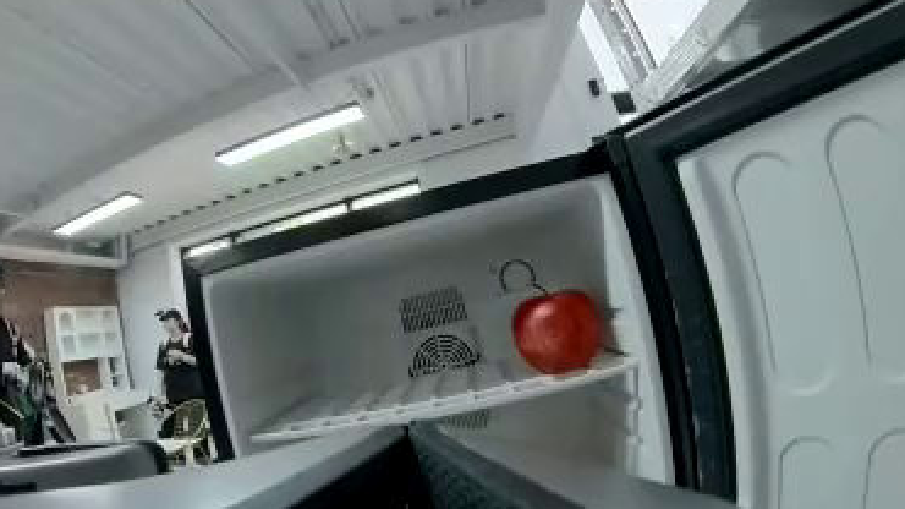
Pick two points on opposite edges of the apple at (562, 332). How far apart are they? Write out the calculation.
Actual size ≈ 7.5 cm
Endpoints: (515, 344), (600, 323)
Size in pixels = √((600 − 515)² + (344 − 323)²) = 88 px
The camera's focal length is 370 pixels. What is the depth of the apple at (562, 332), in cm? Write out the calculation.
Distance = focal length × actual size / size in pixels = 370 × 7.5 / 88 = 31.5 cm
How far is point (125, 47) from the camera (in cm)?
167.8
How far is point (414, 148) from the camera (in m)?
3.875
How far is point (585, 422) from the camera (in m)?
0.425
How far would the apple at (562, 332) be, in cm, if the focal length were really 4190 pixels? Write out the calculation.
Distance = focal length × actual size / size in pixels = 4190 × 7.5 / 88 = 357.1 cm
